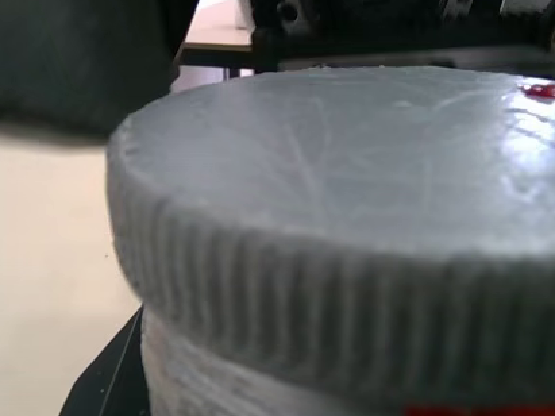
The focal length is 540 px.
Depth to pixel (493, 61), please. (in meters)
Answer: 0.110 meters
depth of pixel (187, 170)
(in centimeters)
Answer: 6.2 centimeters
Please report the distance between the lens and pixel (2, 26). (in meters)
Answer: 0.073 meters
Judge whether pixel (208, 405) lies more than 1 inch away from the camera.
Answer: Yes
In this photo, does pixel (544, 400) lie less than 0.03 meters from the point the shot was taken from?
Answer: No
